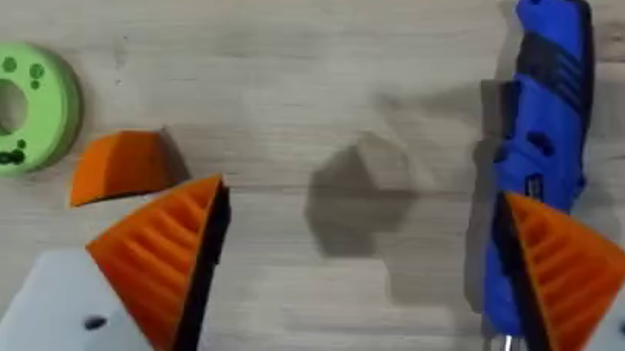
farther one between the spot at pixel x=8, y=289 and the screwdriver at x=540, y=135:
spot at pixel x=8, y=289
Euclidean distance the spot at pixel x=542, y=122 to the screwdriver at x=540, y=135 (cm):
0.7
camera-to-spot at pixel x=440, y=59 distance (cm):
36.1
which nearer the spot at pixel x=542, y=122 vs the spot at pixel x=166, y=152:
spot at pixel x=542, y=122
